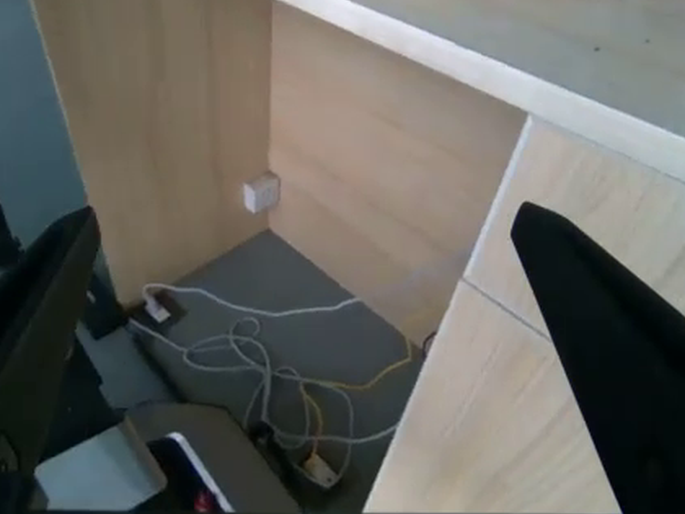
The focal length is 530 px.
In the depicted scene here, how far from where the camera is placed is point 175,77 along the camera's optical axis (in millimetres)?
995

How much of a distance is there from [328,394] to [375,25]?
0.986m

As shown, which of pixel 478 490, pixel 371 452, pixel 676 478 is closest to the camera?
pixel 676 478

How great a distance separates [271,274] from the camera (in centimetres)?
139.3

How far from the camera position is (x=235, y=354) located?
125.5cm

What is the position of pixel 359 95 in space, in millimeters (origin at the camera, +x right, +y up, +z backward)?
(27, 310, -1028)

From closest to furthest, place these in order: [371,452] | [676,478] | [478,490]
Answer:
1. [676,478]
2. [478,490]
3. [371,452]

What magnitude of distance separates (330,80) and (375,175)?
211 mm

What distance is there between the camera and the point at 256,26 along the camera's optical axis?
1071 millimetres

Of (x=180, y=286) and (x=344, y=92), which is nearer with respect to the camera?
(x=344, y=92)

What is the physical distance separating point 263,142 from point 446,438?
36.37 inches

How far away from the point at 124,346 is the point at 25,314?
131.7cm

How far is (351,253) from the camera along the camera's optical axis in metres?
1.305

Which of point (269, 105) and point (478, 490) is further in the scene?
point (269, 105)

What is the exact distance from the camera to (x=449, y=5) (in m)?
0.341

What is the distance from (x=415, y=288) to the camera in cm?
120.0

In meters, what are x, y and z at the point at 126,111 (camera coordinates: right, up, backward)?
(-0.411, 0.275, -0.956)

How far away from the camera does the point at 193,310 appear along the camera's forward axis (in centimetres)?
131.9

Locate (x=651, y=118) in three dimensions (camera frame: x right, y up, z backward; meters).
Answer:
(0.149, 0.068, -0.280)

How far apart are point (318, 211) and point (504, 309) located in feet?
3.092

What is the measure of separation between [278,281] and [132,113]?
22.93 inches

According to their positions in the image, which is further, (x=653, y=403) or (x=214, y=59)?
(x=214, y=59)

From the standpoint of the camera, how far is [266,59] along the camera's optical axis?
44.87 inches
